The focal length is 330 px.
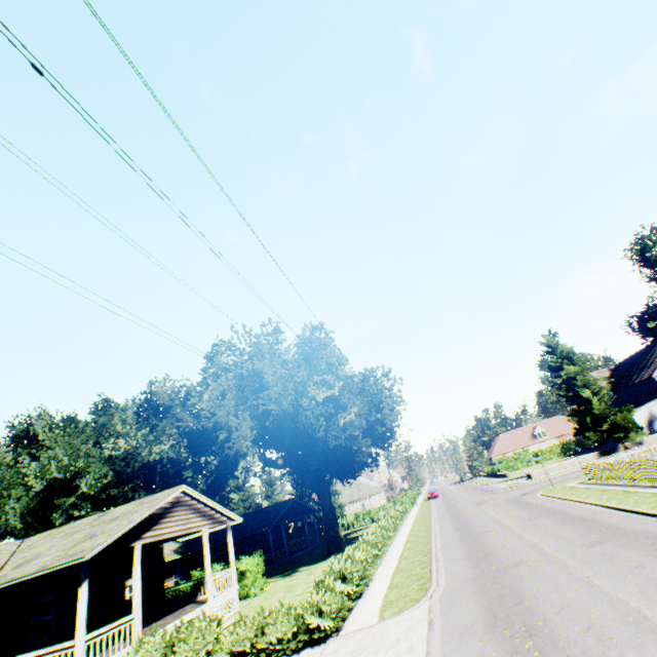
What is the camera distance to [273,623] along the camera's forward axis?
11258 mm

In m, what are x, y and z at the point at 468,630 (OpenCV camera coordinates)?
(3.57, 7.71, 8.38)

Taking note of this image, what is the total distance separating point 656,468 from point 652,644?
52.6ft

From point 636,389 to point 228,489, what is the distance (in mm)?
64993

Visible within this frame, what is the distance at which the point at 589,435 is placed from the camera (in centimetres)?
3847

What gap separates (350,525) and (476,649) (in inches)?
1853

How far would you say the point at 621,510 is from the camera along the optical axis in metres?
14.9

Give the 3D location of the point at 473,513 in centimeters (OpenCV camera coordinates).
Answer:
(1199, 1529, 2711)

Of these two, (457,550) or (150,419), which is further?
(150,419)

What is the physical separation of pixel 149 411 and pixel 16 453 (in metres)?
27.4

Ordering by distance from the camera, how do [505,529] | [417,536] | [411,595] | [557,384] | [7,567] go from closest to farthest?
1. [411,595]
2. [7,567]
3. [505,529]
4. [417,536]
5. [557,384]

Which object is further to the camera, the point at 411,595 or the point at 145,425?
the point at 145,425

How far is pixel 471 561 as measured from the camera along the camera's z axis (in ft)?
47.1

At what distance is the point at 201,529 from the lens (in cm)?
1870

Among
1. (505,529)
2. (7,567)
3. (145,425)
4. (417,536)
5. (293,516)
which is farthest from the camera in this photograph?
(145,425)

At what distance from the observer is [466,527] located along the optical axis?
22.4m

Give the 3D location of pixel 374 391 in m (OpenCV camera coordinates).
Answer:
(4.38, 6.06, 31.52)

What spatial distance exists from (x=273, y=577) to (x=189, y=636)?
17.9 meters

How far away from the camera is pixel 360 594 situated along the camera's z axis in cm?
1411

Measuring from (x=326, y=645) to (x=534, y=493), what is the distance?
25030mm

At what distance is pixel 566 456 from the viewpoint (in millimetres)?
59625

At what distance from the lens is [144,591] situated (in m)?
19.4
